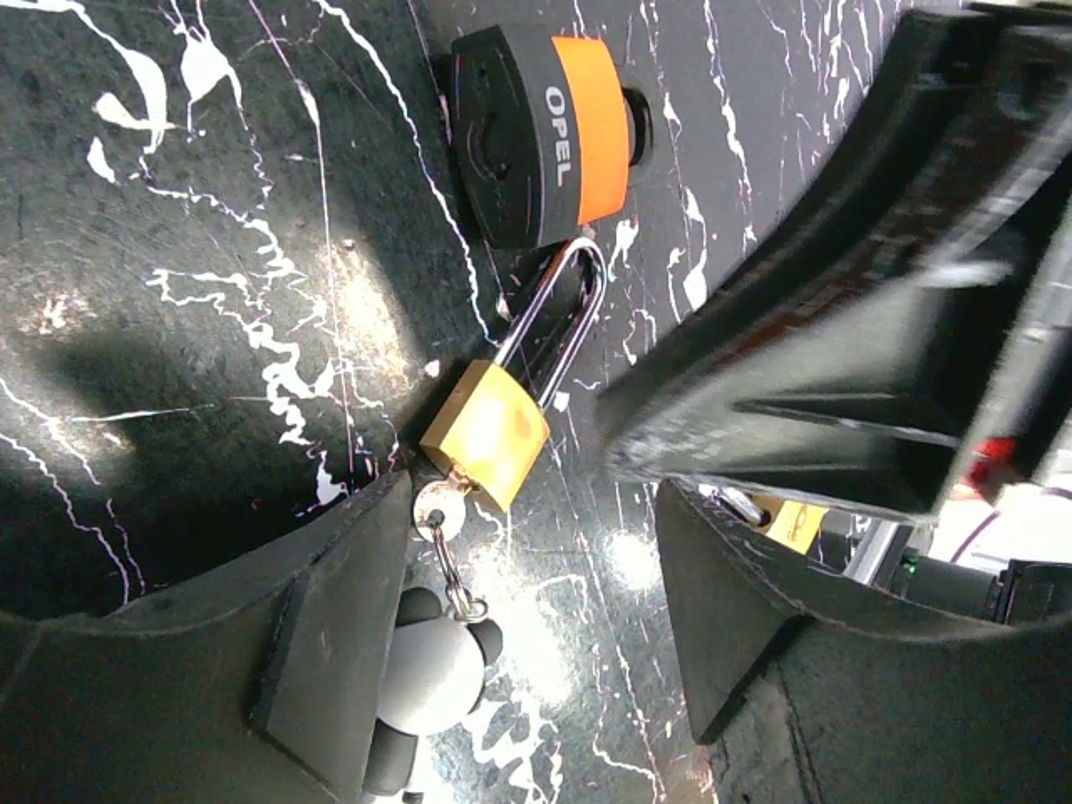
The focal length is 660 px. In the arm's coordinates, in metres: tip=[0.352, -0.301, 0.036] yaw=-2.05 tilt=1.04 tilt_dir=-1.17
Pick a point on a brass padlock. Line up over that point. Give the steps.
Brass padlock: at (489, 434)
Where the gripper would land: (498, 484)
Gap right in the picture ≈ -0.002 m
Gap up in the picture ≈ 0.012 m
Picture right, in the arm's axes = (cos(yaw), sin(yaw)) = (cos(-2.05), sin(-2.05)) = (-0.461, -0.887)
Picture up, in the arm's axes = (-sin(yaw), cos(yaw)) = (0.887, -0.461)
Move = gap right × picture right + gap up × picture up = -0.002 × (-0.461, -0.887) + 0.012 × (0.887, -0.461) = (0.012, -0.004) m
Goal = tip + move = (0.352, -0.301) + (0.012, -0.004) = (0.364, -0.305) m
Distance to move = √(0.012² + (-0.004)²) = 0.013 m
Lined up before moving (within 0.02 m)? 0.013 < 0.02, so yes
